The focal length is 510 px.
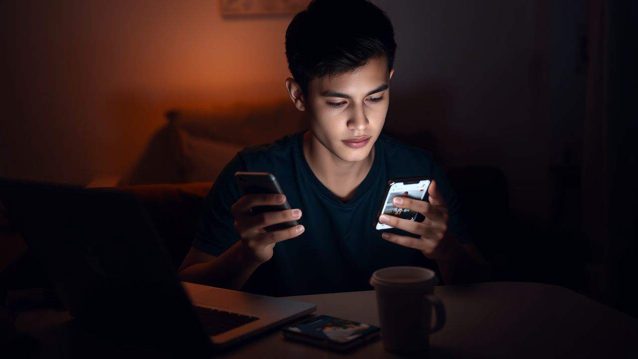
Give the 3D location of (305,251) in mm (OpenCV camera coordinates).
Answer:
(-41, 212, 1498)

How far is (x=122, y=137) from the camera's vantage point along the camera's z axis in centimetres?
250

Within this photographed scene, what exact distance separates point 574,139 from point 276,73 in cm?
154

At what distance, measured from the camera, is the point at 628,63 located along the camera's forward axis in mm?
2018

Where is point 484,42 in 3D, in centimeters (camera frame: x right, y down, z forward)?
(82, -68, 251)

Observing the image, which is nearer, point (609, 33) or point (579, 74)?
point (609, 33)

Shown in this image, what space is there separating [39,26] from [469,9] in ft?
6.83

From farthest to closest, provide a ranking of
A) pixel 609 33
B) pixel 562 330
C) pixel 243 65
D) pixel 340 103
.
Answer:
pixel 243 65 > pixel 609 33 > pixel 340 103 > pixel 562 330

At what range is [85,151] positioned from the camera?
251 centimetres

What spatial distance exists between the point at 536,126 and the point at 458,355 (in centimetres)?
210

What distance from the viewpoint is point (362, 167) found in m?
1.54

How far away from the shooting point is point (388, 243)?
5.01 ft

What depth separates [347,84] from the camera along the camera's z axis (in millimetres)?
1311

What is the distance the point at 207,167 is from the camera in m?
2.17

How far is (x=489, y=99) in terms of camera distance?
8.37 feet

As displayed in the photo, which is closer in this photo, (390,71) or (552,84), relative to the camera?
(390,71)

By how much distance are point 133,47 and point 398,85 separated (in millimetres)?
1297

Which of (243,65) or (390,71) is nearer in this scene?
(390,71)

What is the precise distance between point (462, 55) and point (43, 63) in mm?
2050

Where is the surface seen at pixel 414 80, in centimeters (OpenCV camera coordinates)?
(47, -49, 250)

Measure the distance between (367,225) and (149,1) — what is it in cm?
163

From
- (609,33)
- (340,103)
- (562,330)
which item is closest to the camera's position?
(562,330)

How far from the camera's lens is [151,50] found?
2.44 metres
